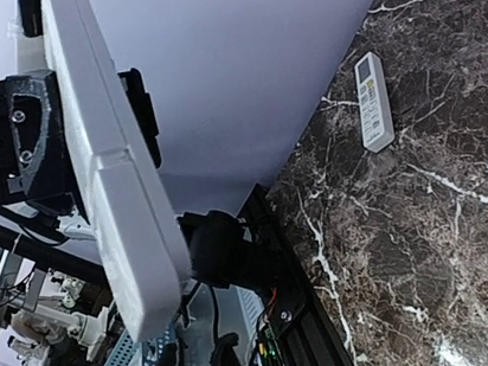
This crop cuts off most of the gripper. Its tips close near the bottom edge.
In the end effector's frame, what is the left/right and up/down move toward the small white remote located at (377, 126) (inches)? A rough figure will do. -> right: 8 and down: 3
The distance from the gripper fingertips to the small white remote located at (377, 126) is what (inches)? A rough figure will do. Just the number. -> 16
